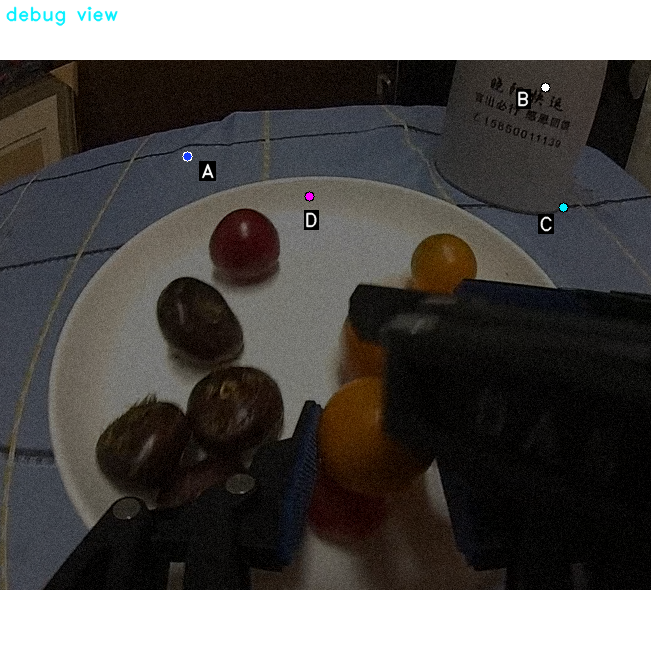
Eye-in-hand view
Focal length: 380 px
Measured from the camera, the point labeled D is 25.0 centimetres away.
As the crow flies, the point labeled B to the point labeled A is 34.3 centimetres.
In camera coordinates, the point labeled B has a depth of 21.5 centimetres.
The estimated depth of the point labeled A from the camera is 35.7 centimetres.
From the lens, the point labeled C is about 31.3 centimetres away.
